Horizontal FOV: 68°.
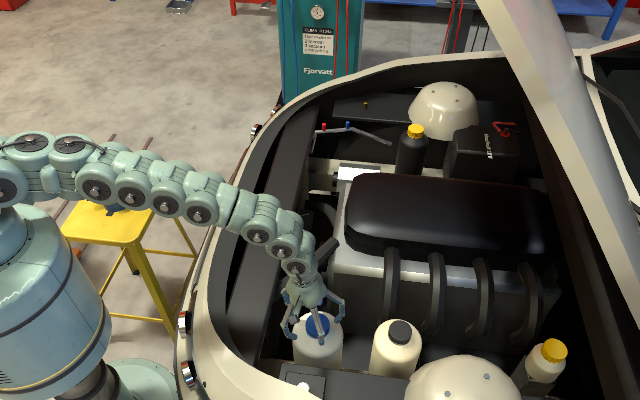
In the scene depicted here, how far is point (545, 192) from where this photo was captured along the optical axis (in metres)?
1.929

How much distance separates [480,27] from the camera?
3984 millimetres

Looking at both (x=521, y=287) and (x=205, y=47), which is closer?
(x=521, y=287)

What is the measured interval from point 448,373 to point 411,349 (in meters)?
0.136

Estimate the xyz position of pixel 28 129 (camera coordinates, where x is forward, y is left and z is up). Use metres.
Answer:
(2.995, 1.843, 0.446)

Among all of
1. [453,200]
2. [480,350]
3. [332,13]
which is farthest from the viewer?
[332,13]

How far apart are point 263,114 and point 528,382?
234.4cm

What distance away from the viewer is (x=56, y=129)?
2.996m

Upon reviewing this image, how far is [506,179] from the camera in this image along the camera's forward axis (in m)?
1.801

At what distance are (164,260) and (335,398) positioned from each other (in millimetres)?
1402

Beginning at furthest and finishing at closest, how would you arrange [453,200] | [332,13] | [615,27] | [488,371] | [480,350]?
[615,27]
[332,13]
[480,350]
[453,200]
[488,371]

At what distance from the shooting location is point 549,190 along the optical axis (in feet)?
4.977

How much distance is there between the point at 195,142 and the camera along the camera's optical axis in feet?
9.539

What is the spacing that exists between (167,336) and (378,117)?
1.271m

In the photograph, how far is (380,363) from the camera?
123.0 cm

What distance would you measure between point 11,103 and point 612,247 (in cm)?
366.6

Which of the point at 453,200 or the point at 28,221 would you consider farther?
the point at 453,200

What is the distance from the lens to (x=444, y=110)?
1.803 metres

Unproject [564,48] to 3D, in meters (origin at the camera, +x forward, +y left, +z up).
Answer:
(0.644, -0.332, 0.206)

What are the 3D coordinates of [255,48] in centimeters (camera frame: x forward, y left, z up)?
(372.6, 50.7, 119.2)

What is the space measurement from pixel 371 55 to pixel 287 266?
3.000 m

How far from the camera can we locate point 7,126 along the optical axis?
9.896 feet

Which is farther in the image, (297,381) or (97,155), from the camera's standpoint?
(297,381)
